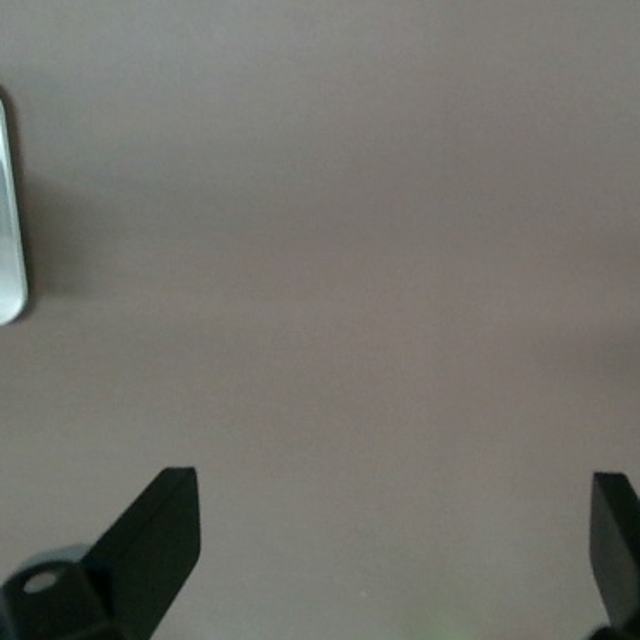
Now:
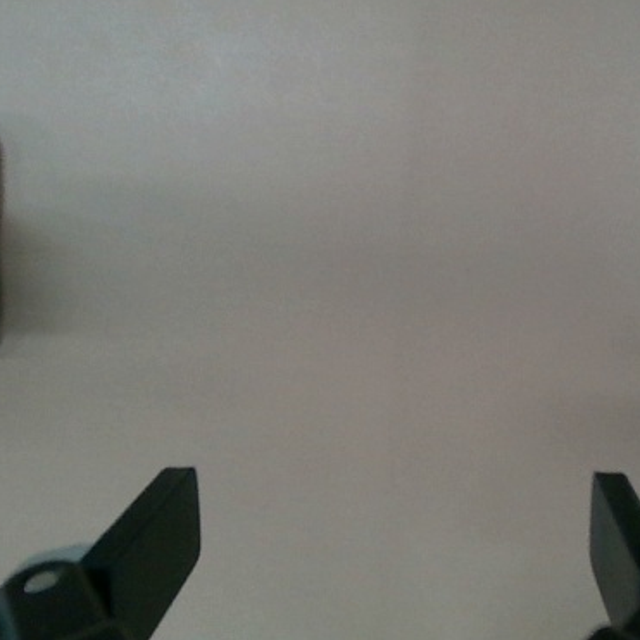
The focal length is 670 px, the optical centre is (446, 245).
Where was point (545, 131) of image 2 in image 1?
[588, 57]
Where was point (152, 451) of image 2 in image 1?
[198, 405]
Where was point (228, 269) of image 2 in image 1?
[262, 219]
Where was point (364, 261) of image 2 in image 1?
[403, 203]
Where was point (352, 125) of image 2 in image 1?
[383, 60]
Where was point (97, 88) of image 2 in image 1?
[109, 35]
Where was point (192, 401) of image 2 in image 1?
[234, 354]
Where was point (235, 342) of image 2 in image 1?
[274, 293]
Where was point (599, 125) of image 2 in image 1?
out of view
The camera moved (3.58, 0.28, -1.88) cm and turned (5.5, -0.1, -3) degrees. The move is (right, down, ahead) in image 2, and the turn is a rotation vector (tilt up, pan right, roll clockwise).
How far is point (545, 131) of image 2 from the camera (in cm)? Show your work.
Same point in image 1: (588, 57)
Lens distortion: small
Without the rotation = (588, 57) rotated by (-5.5, 0.1, 3) degrees = (594, 132)
Disparity in x = 594 - 545 = 49 px
Pixels from centre = 594 - 446 = 148 px
Depth = (focal length * move right - pixels from centre * move ahead) / disparity = (670 * 3.58 - 148 * (-1.88)) / 49 = (2398.6 - (-278.24)) / 49 = 2676.84 / 49 = 54.6 cm
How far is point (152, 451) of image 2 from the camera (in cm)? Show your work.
Same point in image 1: (198, 405)
Lens distortion: small
Without the rotation = (198, 405) rotated by (-5.5, 0.1, 3) degrees = (183, 461)
Disparity in x = 183 - 152 = 31 px
Pixels from centre = 183 - 446 = -263 px
Depth = (focal length * move right - pixels from centre * move ahead) / disparity = (670 * 3.58 - (-263) * (-1.88)) / 31 = (2398.6 - 494.44) / 31 = 1904.16 / 31 = 61.4 cm
